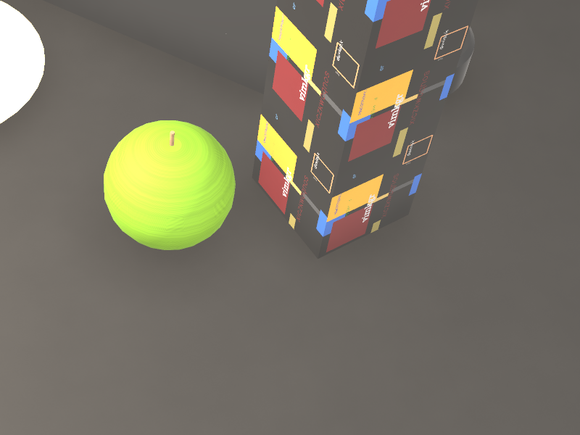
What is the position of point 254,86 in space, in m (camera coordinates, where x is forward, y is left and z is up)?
(0.749, 0.024, 0.090)

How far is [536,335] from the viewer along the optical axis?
0.65 metres

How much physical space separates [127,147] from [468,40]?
270mm

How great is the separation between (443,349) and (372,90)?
0.17 metres

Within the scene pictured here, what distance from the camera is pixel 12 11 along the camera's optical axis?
75.1 cm

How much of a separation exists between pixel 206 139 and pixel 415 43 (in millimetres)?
142

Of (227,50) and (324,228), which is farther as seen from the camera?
(227,50)

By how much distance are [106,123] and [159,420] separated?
0.22 meters

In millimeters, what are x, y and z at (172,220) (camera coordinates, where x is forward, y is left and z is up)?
(612, 66, -1)

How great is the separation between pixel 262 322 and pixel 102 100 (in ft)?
0.66

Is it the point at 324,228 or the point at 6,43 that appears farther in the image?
the point at 6,43

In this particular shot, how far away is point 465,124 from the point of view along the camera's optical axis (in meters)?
0.76

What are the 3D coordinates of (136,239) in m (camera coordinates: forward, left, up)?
(0.632, 0.089, -0.013)

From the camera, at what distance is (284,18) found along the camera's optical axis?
0.59 m

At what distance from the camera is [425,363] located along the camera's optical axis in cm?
63.0

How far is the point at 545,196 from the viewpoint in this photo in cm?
72.3

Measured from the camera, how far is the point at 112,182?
0.62 meters

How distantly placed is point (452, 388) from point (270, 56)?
0.22m

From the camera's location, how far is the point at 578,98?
786 mm

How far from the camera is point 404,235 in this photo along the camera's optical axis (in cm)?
68.8

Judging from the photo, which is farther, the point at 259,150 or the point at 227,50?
the point at 227,50
